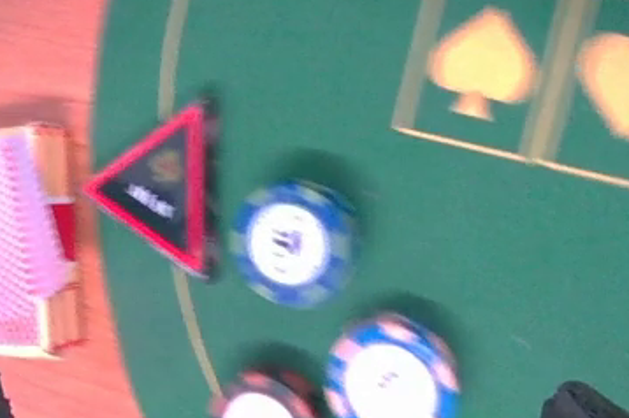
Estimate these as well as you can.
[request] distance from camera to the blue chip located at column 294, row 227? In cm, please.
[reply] 22.6 centimeters
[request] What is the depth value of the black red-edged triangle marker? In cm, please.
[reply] 25.6 centimeters
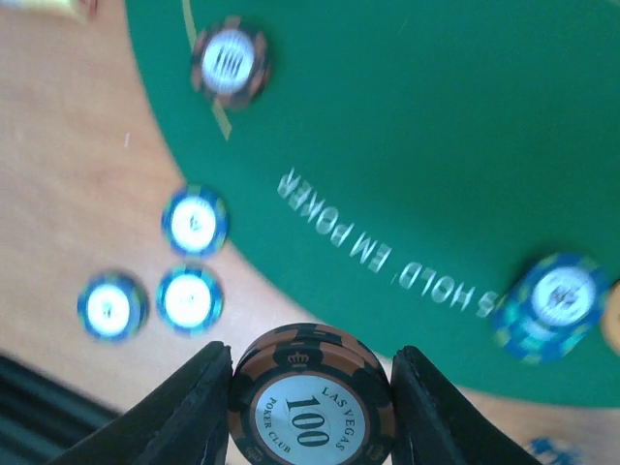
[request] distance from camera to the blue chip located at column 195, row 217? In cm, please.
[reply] 21.1 centimeters
